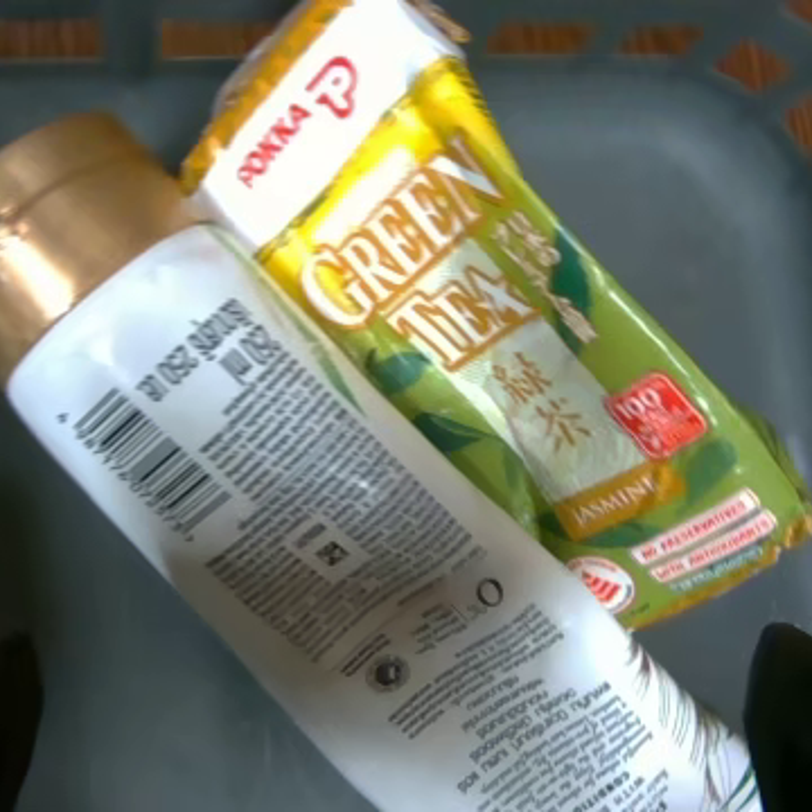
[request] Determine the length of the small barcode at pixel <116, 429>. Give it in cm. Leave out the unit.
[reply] 2.5
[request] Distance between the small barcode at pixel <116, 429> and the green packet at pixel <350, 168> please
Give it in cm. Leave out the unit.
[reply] 5.7
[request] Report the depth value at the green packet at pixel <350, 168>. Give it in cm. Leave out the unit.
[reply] 12.3
